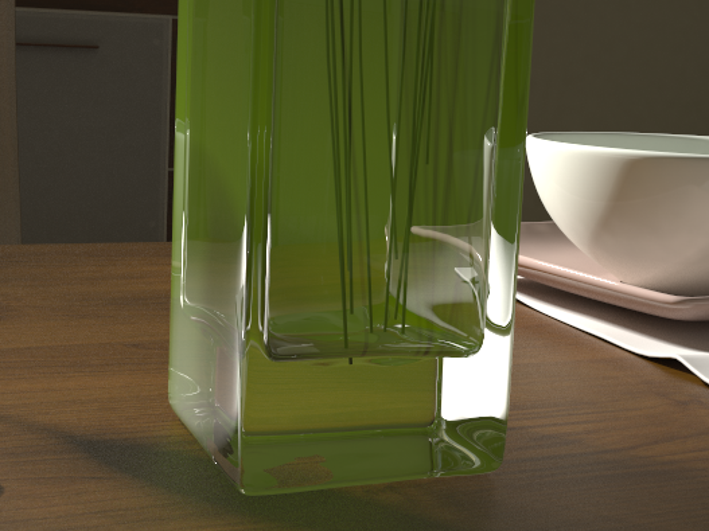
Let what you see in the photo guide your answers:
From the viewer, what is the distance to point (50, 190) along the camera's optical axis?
2.73 meters

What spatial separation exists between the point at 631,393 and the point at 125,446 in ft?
0.86

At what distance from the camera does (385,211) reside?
0.44 meters

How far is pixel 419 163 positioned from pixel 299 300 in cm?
7

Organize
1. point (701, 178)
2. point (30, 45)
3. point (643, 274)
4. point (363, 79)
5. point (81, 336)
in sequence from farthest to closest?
point (30, 45) → point (643, 274) → point (701, 178) → point (81, 336) → point (363, 79)

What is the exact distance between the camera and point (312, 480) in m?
0.44

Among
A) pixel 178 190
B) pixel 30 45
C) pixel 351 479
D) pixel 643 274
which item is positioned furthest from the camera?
pixel 30 45

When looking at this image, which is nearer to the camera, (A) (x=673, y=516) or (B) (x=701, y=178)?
(A) (x=673, y=516)

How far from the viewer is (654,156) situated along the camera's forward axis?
732mm

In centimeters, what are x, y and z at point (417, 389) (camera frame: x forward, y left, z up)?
(45, -2, -5)

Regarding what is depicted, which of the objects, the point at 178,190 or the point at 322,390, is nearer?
the point at 322,390

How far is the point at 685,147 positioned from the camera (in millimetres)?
939

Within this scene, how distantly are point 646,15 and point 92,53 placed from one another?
72.6 inches

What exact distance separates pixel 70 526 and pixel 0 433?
0.11m

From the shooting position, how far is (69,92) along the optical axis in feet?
8.88

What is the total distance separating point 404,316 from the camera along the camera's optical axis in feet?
1.47

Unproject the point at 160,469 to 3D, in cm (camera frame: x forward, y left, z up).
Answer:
(47, 8, -8)

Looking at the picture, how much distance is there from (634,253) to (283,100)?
16.6 inches

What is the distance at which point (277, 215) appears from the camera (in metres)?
0.42

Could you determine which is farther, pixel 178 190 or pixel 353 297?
pixel 178 190

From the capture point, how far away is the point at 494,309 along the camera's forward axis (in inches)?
18.2

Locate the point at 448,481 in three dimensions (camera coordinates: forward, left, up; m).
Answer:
(0.47, -0.04, -0.08)

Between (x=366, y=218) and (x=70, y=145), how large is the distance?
2402mm
